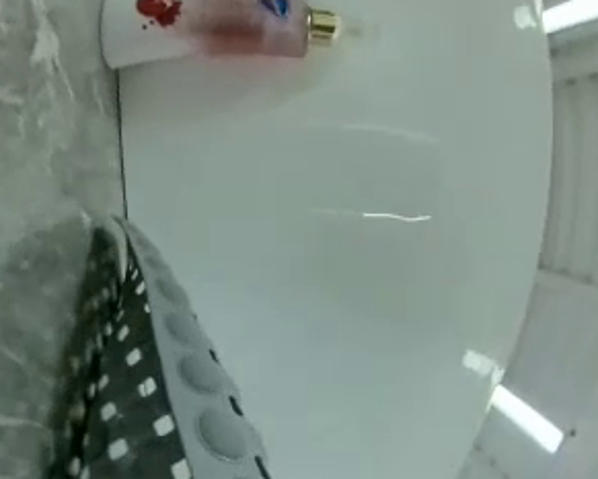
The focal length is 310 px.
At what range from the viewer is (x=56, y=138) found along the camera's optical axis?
0.148 m

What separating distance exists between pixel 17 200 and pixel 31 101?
54 mm

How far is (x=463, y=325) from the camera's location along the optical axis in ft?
1.368

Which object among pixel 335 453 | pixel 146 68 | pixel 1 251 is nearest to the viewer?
pixel 1 251

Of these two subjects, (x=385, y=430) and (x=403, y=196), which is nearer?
(x=403, y=196)

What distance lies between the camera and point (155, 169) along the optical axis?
28.9 cm

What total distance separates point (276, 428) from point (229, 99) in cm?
39.1

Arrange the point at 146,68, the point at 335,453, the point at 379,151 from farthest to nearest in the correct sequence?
1. the point at 335,453
2. the point at 379,151
3. the point at 146,68

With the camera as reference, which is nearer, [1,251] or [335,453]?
[1,251]

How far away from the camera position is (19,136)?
0.362ft

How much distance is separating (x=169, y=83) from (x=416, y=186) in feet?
0.881

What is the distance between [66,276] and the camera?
14.6 centimetres

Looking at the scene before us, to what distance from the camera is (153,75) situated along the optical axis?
278 mm

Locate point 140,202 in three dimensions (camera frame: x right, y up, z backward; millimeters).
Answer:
(-150, 44, -288)

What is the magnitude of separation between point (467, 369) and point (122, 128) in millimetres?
536

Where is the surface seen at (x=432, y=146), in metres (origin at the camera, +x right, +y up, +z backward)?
(0.146, 0.105, -0.361)

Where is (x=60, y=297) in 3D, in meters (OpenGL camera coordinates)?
(-0.127, -0.023, -0.135)

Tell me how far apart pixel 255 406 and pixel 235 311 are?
0.135 meters

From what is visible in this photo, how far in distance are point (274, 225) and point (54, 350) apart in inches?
9.41

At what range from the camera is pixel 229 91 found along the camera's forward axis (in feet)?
0.979

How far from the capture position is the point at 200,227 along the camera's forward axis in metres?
0.307

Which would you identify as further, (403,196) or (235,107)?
(403,196)

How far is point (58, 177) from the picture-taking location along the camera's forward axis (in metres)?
0.148
